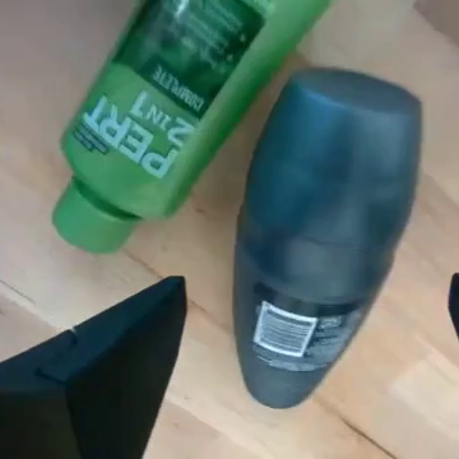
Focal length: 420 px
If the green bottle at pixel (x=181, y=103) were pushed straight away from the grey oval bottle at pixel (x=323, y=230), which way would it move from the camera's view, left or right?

left

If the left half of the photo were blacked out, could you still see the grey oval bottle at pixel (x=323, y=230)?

yes

